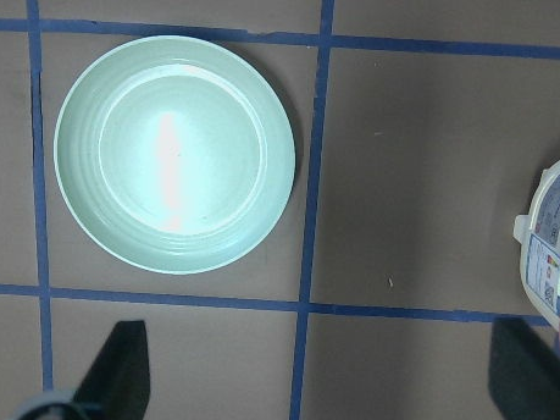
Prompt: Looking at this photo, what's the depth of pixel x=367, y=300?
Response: around 516mm

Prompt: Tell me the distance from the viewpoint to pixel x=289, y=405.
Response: around 539mm

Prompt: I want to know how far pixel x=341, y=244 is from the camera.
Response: around 505mm

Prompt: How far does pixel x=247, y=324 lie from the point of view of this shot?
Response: around 523mm

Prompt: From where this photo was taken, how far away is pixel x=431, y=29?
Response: around 467mm

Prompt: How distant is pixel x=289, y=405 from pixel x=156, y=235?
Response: around 205mm

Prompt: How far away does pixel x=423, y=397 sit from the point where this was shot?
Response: around 535mm

